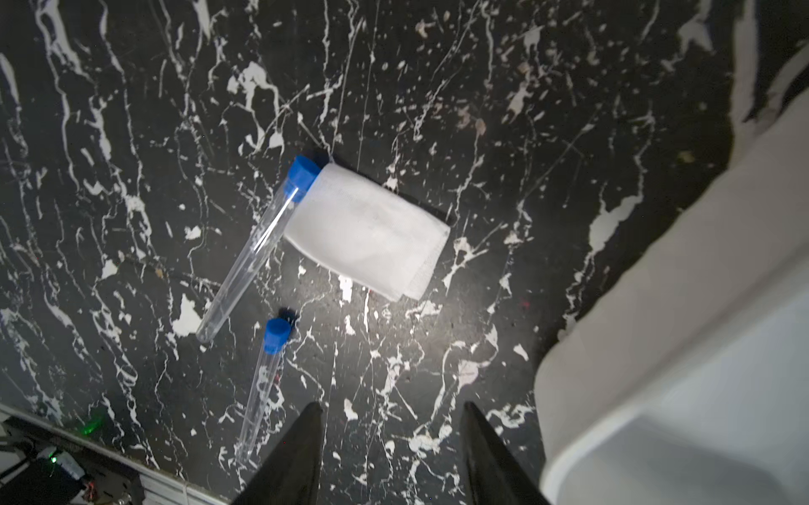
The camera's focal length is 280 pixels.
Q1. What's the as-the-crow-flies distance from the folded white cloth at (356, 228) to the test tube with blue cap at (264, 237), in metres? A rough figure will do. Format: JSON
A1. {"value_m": 0.06}

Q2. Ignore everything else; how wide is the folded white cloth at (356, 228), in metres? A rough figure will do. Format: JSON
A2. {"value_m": 0.05}

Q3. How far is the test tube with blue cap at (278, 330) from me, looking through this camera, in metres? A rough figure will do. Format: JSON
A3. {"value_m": 0.19}

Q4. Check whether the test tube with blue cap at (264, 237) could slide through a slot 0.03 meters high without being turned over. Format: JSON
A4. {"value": true}

